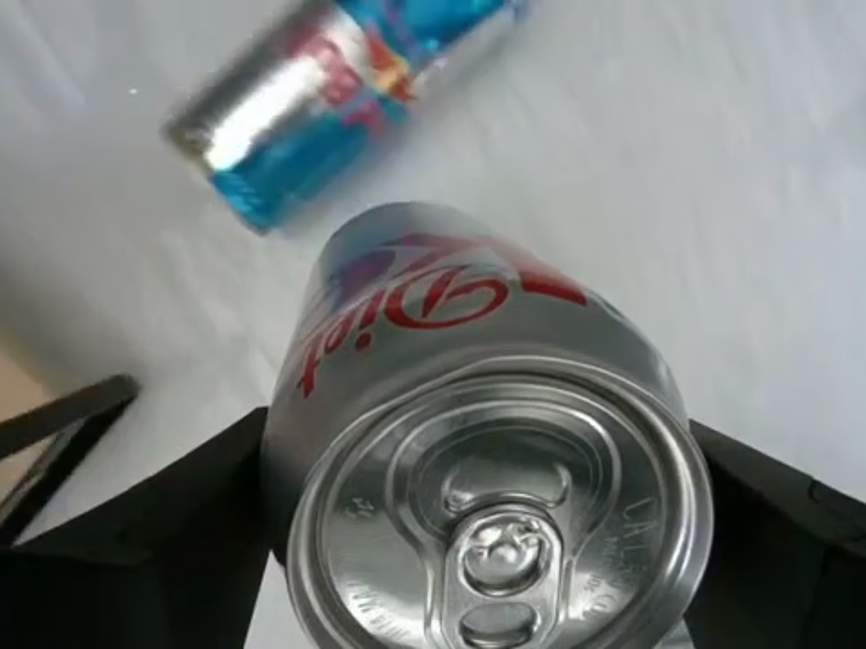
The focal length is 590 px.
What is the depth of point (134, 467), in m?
0.251
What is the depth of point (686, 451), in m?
0.073
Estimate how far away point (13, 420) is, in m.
0.173
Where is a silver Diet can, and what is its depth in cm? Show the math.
Pixel: (488, 487)
Opposite edges: (266, 425), (686, 425)
Size in the image = 686 - 266 = 420 px
True size: about 5.6 cm
Depth = focal length * true size / size in the image = 590 * 5.6 / 420 = 7.9 cm
